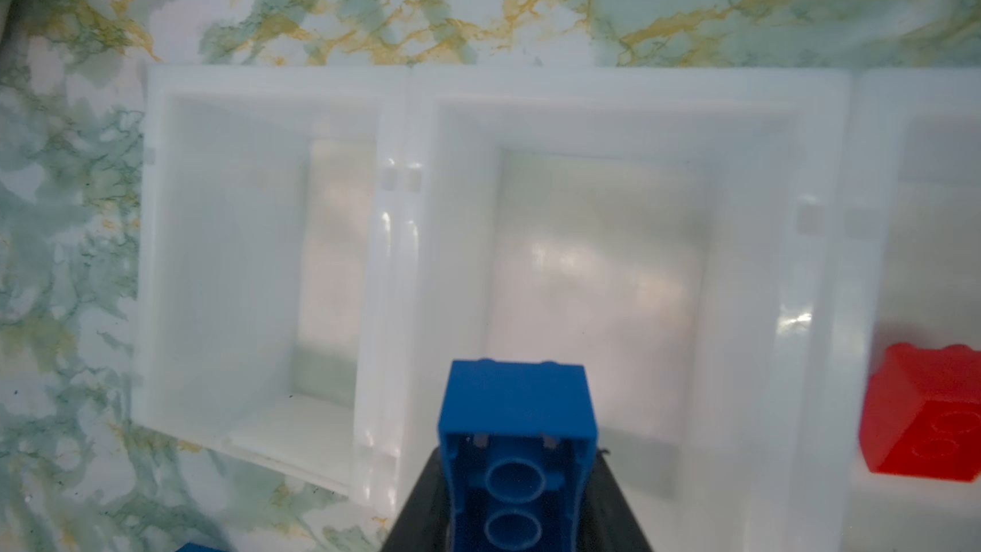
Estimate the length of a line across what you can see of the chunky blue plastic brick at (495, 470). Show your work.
Real size ≈ 2.9 cm
Opposite edges: (444, 469), (589, 473)
Apparent size = √((589 − 444)² + (473 − 469)²) = 145 px
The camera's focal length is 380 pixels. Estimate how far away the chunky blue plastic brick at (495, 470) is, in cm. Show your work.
Distance from the camera = focal length × real size ÷ apparent size = 380 × 2.9 ÷ 145 = 7.6 cm
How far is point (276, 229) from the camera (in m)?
0.215
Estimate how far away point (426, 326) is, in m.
0.137
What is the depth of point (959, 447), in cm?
13.4
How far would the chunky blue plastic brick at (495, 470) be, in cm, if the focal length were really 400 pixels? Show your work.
Distance from the camera = focal length × real size ÷ apparent size = 400 × 2.9 ÷ 145 = 8.0 cm
